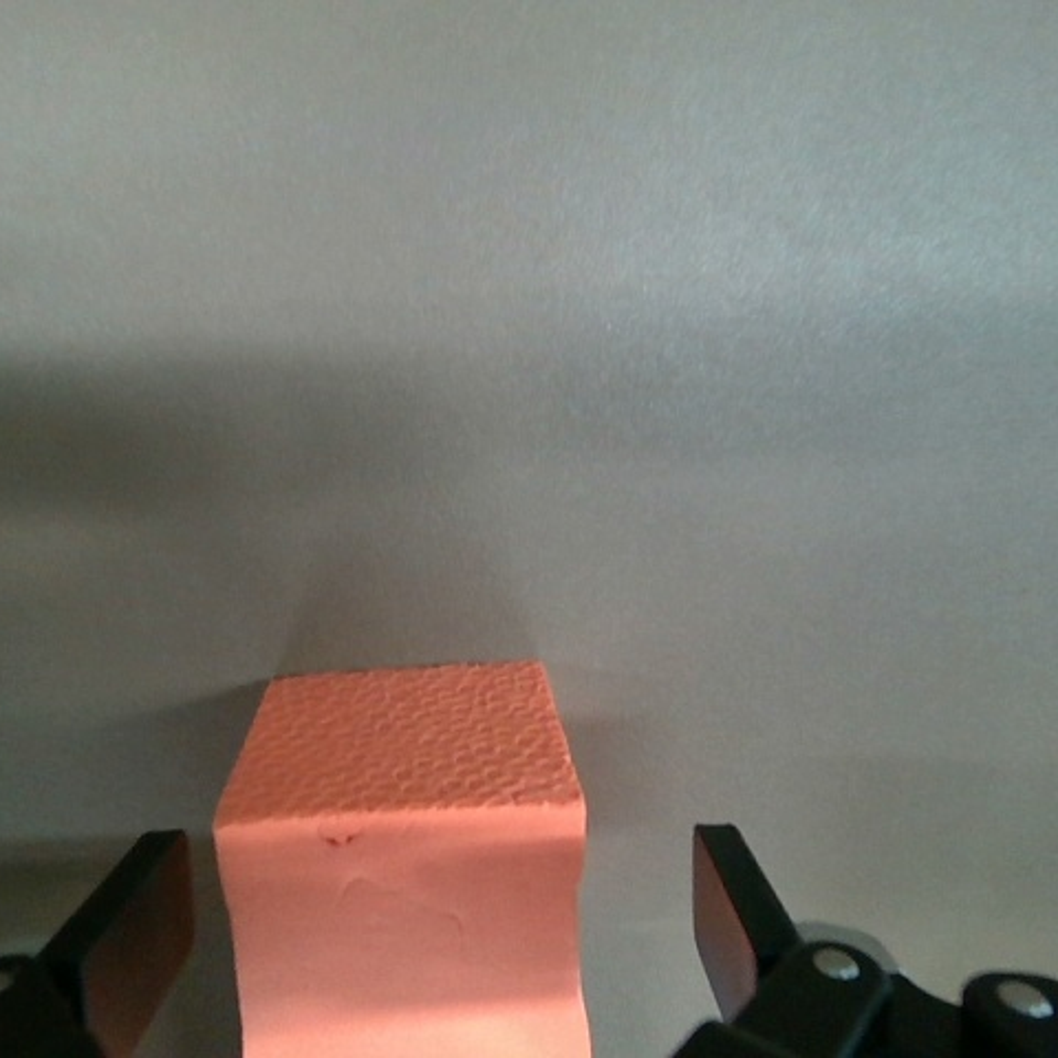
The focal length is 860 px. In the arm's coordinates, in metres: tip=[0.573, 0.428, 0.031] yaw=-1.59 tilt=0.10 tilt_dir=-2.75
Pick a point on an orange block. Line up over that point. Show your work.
Orange block: pixel (402, 816)
Spot straight below the gripper: (442, 842)
Error right in the image ≈ -0.005 m
Error up in the image ≈ 0.023 m
Image right, in the arm's axes = (cos(yaw), sin(yaw)) = (cos(-1.59), sin(-1.59)) = (-0.019, -1.000)
Image up, in the arm's axes = (-sin(yaw), cos(yaw)) = (1.000, -0.019)
Move = error right × image right + error up × image up = -0.005 × (-0.019, -1.000) + 0.023 × (1.000, -0.019) = (0.023, 0.005) m
Goal = tip + move = (0.573, 0.428) + (0.023, 0.005) = (0.596, 0.433) m
Length of the move = √(0.023² + 0.005²) = 0.024 m
Lined up already (within 0.02 m)? 0.024 ≥ 0.02, so no
